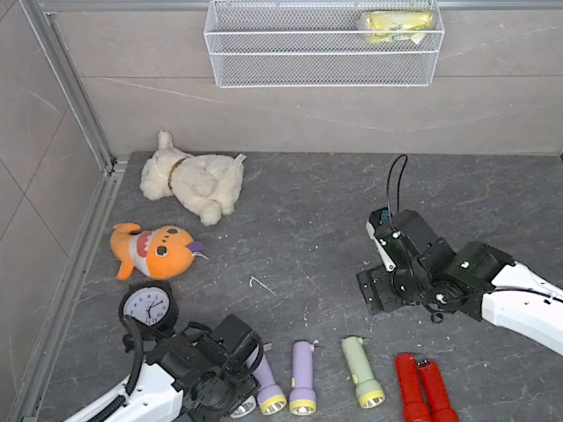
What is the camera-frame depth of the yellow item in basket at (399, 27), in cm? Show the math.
Edge pixels: (369, 27), (429, 27)
True size ≈ 10.9 cm
Size in pixels = 429 - 369 = 60 px
Focal length ≈ 490 px
Depth = focal length * true size / size in pixels = 490 * 10.9 / 60 = 89.0 cm
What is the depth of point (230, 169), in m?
1.094
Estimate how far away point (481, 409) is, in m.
0.846
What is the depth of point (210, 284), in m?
1.005
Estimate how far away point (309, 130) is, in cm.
119.3
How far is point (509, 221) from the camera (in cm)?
110.9
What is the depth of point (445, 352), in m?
0.911
